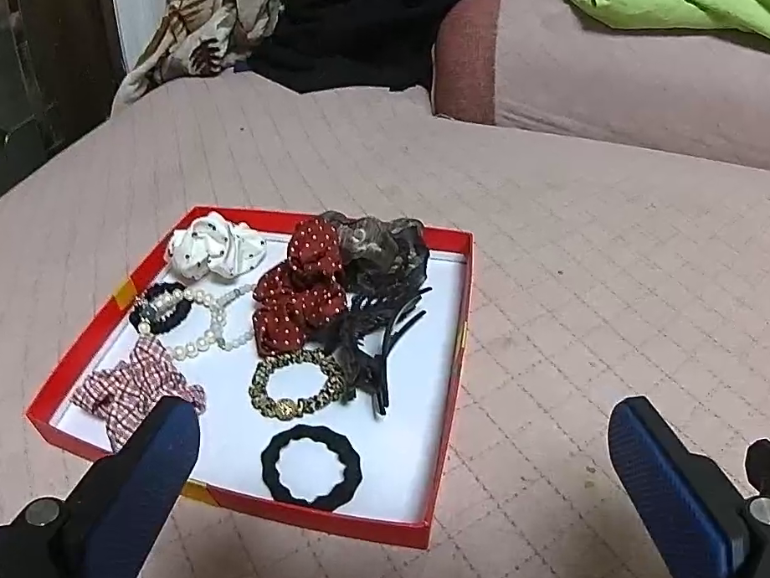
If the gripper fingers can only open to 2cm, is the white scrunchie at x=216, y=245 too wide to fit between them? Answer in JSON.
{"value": true}
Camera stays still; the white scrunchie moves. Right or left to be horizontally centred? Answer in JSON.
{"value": "right"}
